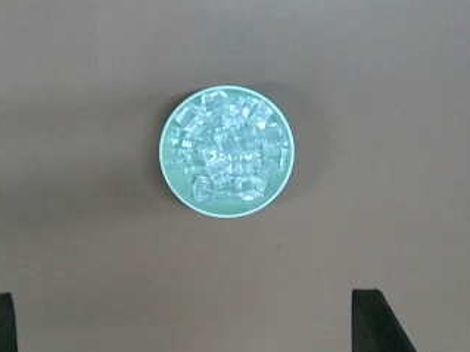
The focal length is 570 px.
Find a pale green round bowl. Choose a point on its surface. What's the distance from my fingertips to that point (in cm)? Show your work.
Where the fingertips would meet: pixel (183, 301), depth ≈ 16.4 cm
Pale green round bowl: pixel (236, 208), depth ≈ 58.3 cm
Ahead = object depth - fingertip depth = 58.3 - 16.4 = 41.9 cm
Right of the fingertips ≈ 2.6 cm
Down from the fingertips ≈ 5.7 cm
Distance = √(ahead² + right² + down²) = √(41.9² + 2.6² + 5.7²) = 42.4 cm
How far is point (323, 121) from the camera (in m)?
0.616
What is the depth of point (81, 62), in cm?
60.6
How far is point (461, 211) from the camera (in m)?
0.630
